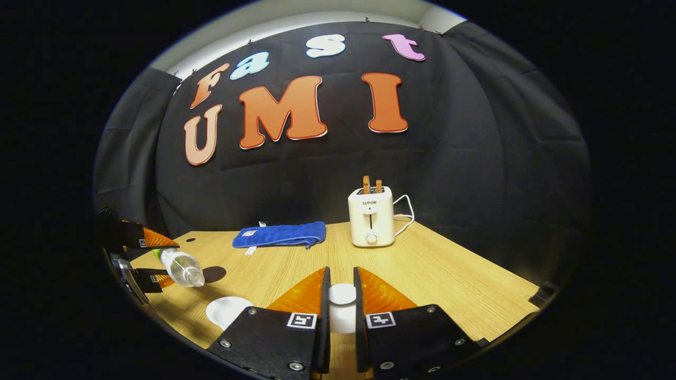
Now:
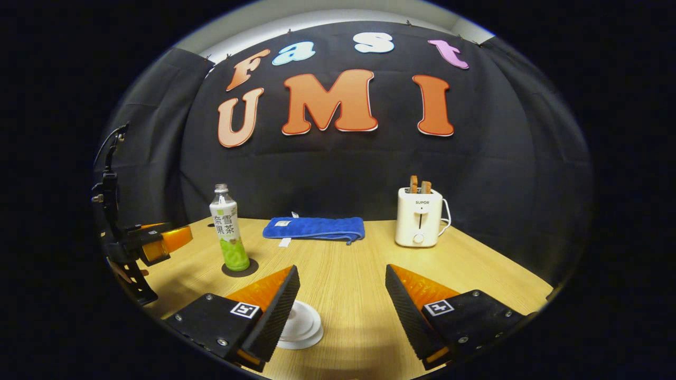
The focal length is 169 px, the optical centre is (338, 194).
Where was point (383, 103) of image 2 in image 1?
[332, 106]
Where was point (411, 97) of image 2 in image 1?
[360, 97]
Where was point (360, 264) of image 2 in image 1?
[315, 267]
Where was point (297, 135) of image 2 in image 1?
[253, 149]
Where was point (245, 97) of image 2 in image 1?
[206, 114]
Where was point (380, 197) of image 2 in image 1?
[339, 199]
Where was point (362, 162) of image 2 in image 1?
[316, 167]
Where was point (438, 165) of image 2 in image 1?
[395, 162]
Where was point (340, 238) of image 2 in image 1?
[300, 243]
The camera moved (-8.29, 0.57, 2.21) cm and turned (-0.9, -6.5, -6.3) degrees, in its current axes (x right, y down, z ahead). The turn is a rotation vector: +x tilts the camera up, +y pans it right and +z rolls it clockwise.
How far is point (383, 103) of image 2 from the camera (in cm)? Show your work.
Match in image 1: (332, 106)
Lens distortion: too large to triangulate
Depth by eye ~ 52.2 cm
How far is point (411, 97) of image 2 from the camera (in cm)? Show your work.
Match in image 1: (360, 97)
Lens distortion: too large to triangulate
Depth by eye ~ 49.9 cm
